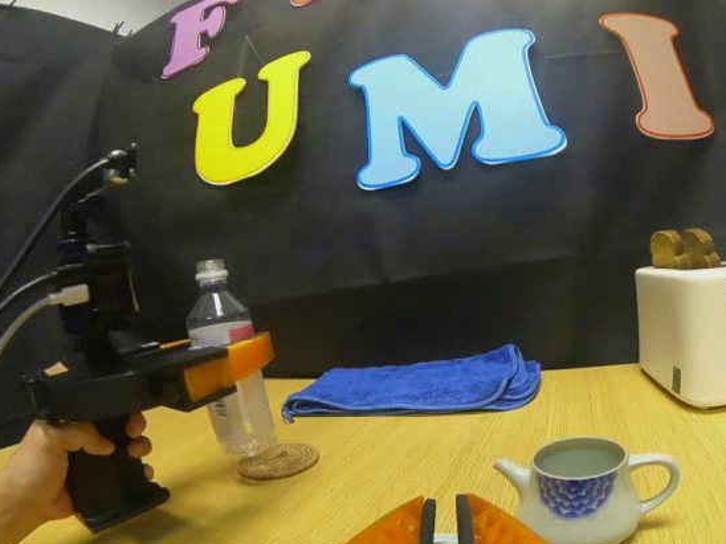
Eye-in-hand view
Note to self: check how much farther the point at (x=143, y=89) is from the camera than the point at (x=288, y=8).
About 5.1 in.
Estimate the distance between the camera and the point at (x=233, y=61).
About 34.4 in.
Say which is nearer to the lens: the point at (x=392, y=313) or the point at (x=537, y=385).
The point at (x=537, y=385).
Judging from the image, how far is the point at (x=411, y=269) from the point at (x=143, y=89)?
About 37.8 in.
Distance of the point at (x=546, y=389) from the lens?
About 20.1 in.
